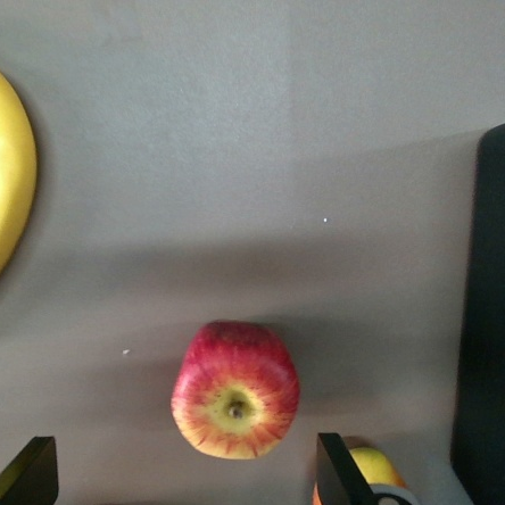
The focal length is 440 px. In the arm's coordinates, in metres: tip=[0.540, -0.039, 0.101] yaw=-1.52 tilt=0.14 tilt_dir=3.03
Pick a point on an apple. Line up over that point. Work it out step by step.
Apple: pixel (236, 389)
Where the gripper would land: (198, 381)
Offset right in the picture ≈ 0.018 m
Offset up in the picture ≈ -0.004 m
Picture right, in the arm's axes = (cos(yaw), sin(yaw)) = (cos(-1.52), sin(-1.52)) = (0.051, -0.999)
Picture up, in the arm's axes = (-sin(yaw), cos(yaw)) = (0.999, 0.051)
Move = offset right × picture right + offset up × picture up = 0.018 × (0.051, -0.999) + (-0.004) × (0.999, 0.051) = (-0.003, -0.018) m
Goal = tip + move = (0.540, -0.039) + (-0.003, -0.018) = (0.537, -0.057) m
Distance to move = √((-0.003)² + (-0.018)²) = 0.018 m
Lined up before moving (within 0.02 m)? 0.018 < 0.02, so yes
